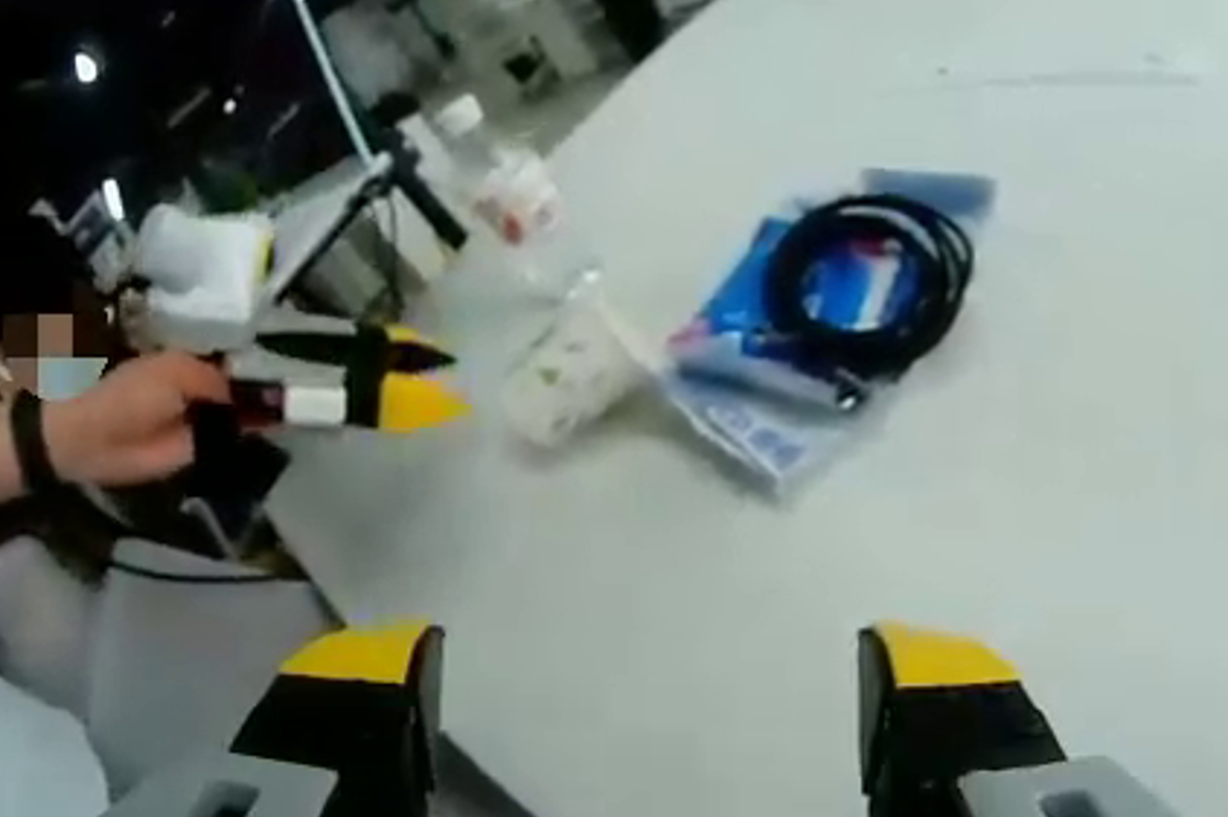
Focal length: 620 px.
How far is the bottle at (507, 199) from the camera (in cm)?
45.8
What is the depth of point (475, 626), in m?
0.299
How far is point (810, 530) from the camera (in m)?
0.249
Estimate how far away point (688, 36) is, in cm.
91.2
